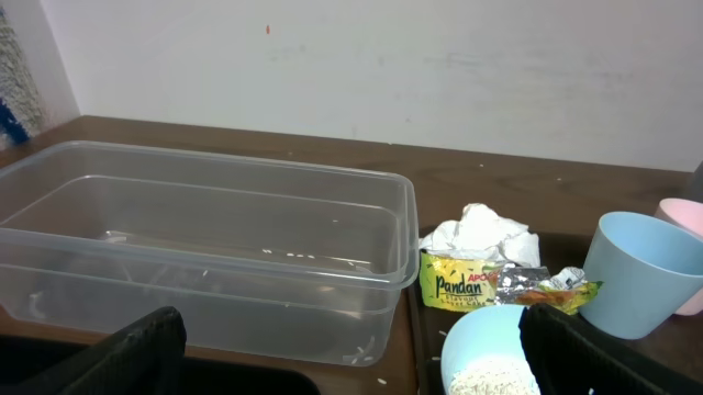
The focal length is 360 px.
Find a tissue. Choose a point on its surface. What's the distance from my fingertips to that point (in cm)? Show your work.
Where the fingertips would meet: pixel (350, 324), depth ≈ 9.5 cm
Tissue: pixel (489, 237), depth ≈ 35.3 cm
Ahead = object depth - fingertip depth = 35.3 - 9.5 = 25.8 cm
Right of the fingertips ≈ 13.5 cm
Down from the fingertips ≈ 0.5 cm
Distance = sqrt(ahead^2 + right^2 + down^2) = sqrt(25.8^2 + 13.5^2 + 0.5^2) = 29.1 cm
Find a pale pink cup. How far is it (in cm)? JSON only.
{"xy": [679, 212], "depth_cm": 31.5}
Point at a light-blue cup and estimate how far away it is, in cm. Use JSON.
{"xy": [633, 294], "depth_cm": 25.7}
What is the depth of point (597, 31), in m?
0.500
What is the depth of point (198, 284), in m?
0.222
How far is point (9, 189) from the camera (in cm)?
27.4
